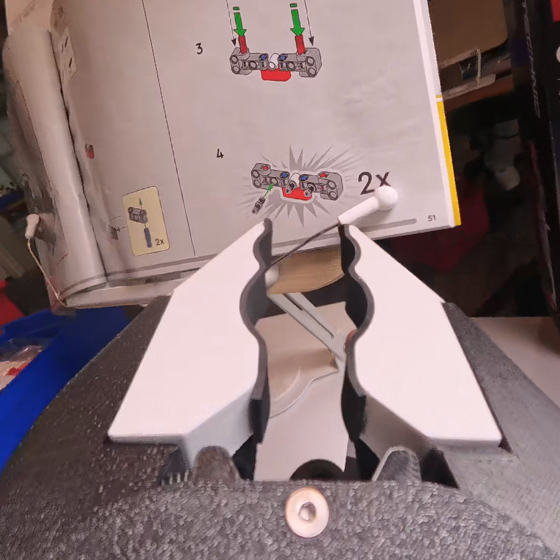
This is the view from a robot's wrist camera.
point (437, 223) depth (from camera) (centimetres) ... 14.2
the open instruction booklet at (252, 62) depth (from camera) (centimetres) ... 17.0
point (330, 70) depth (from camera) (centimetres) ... 15.2
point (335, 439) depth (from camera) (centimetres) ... 27.8
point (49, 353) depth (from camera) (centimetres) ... 43.5
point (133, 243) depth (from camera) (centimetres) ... 22.5
